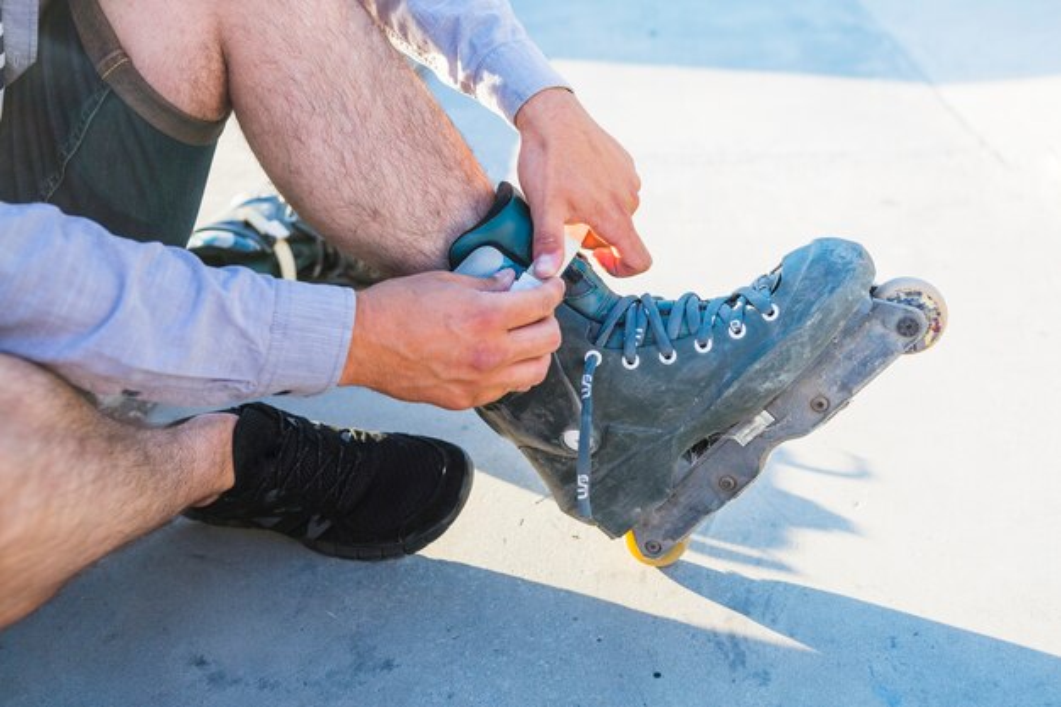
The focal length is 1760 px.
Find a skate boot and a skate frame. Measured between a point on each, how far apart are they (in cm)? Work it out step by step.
Skate boot: at (690, 377), depth ≈ 126.9 cm
Skate frame: at (785, 421), depth ≈ 128.0 cm
Gap in the image plane ≈ 7.7 cm
Depth gap = 128.0 - 126.9 = 1.1 cm
Total distance = sqrt(gap in the image plane^2 + depth gap^2) = sqrt(7.7^2 + 1.1^2) = 7.8 cm
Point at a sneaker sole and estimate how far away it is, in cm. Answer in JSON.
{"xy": [370, 546], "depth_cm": 135.2}
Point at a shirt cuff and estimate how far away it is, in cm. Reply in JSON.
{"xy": [309, 338], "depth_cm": 113.9}
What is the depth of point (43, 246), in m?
1.08
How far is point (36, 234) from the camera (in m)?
1.08
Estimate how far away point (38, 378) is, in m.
1.09
